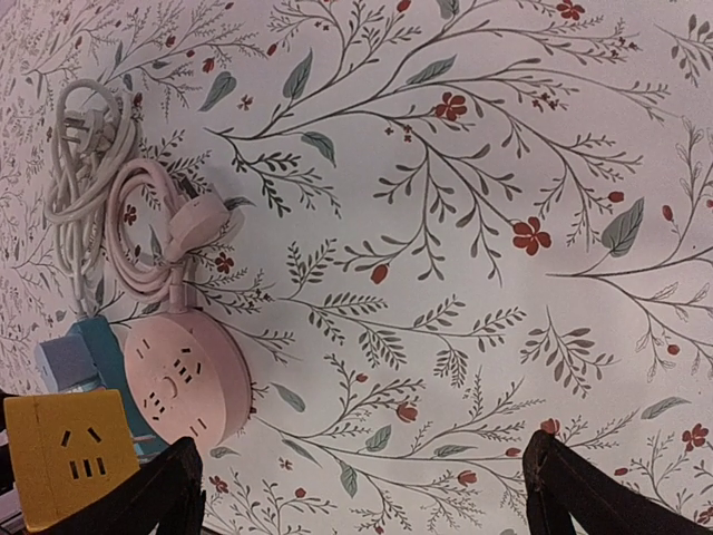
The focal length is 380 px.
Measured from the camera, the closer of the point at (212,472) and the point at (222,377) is the point at (222,377).
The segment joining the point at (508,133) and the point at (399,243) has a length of 0.079 m.
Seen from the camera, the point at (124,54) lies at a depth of 0.254 m.
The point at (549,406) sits 0.175 m from the camera.
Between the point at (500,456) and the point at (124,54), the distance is 0.414 m.
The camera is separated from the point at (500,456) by 0.186 m.
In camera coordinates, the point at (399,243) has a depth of 0.194 m.
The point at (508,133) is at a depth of 0.170 m.
